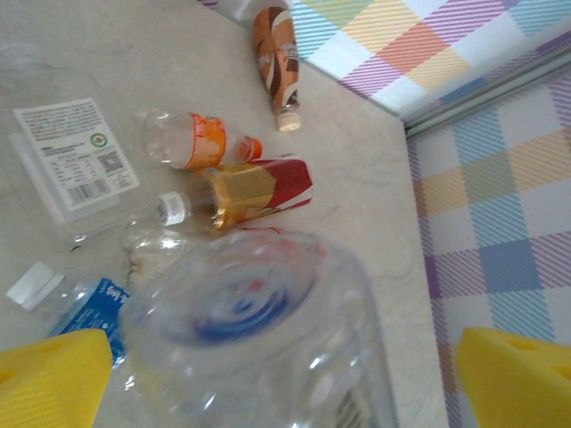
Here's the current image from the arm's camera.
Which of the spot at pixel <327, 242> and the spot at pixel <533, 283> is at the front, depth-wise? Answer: the spot at pixel <327, 242>
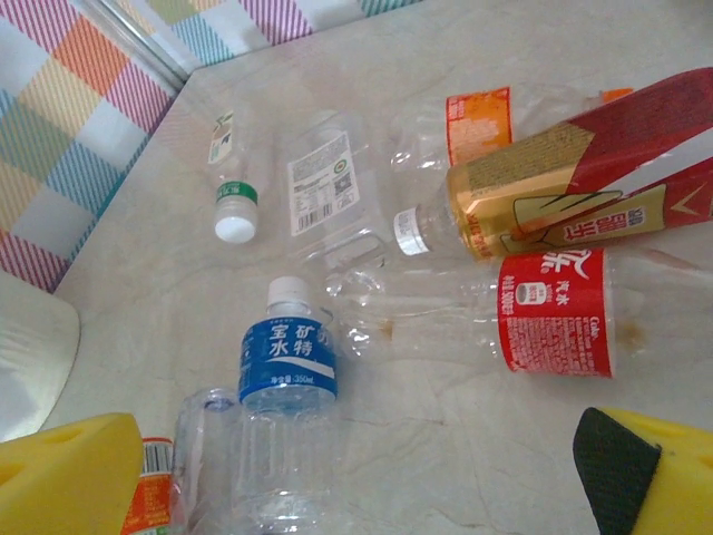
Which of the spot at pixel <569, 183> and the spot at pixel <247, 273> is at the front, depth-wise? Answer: the spot at pixel <569, 183>
